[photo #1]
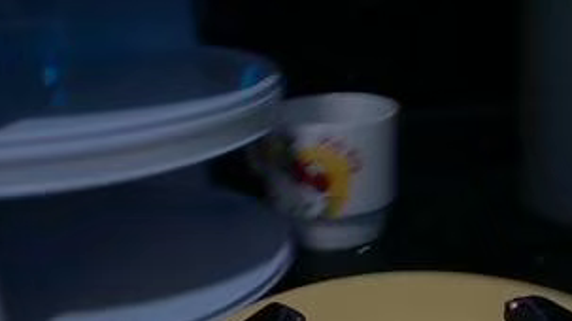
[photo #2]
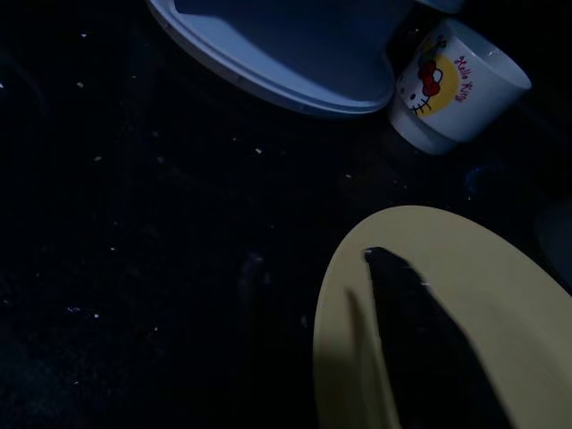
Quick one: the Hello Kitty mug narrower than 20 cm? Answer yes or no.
yes
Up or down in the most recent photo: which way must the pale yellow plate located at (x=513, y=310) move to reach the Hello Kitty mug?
up
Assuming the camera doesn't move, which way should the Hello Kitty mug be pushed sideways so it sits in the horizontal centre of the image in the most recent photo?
left
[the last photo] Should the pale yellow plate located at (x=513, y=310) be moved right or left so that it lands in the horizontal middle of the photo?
left
